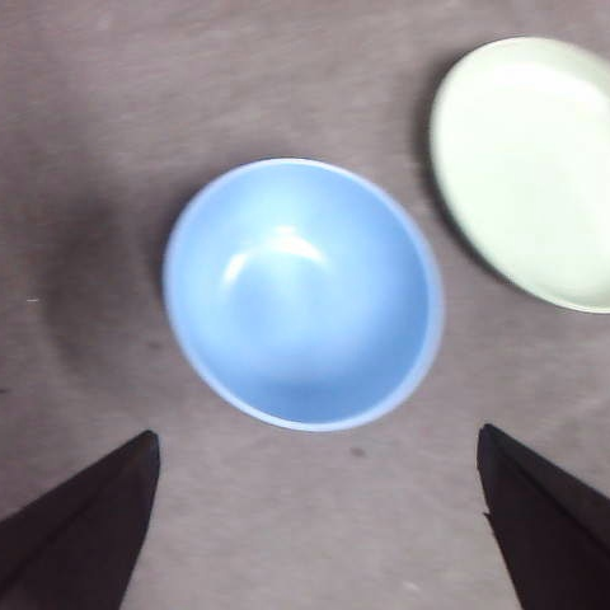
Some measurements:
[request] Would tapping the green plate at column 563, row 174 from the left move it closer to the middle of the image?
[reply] No
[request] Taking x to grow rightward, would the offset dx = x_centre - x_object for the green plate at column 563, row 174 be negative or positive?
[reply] Negative
